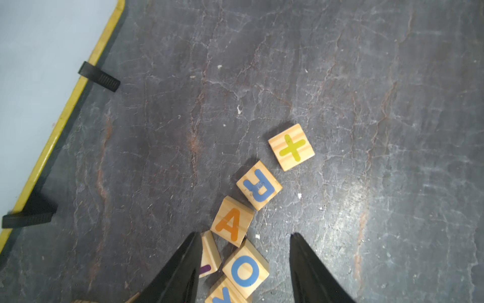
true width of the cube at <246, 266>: 0.03 meters
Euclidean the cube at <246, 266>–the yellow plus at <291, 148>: 0.10 meters
